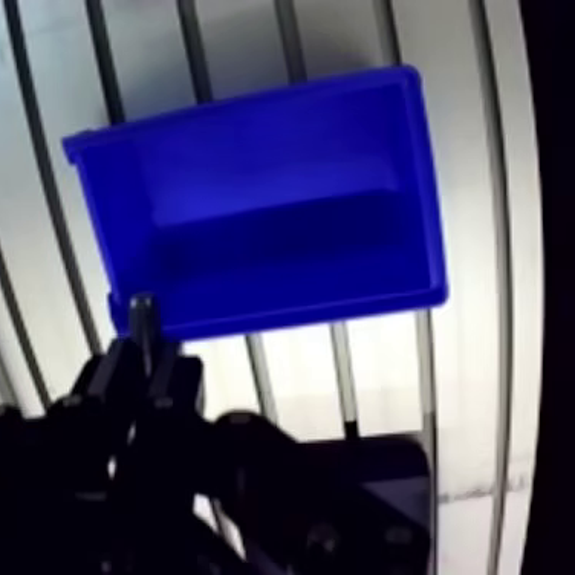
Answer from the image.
How wide must the gripper open to fit around the blue bin near (260, 191)? Answer in a sentence. -> A grasp on the blue bin near (260, 191) requires a jaw opening of about 10 centimeters.
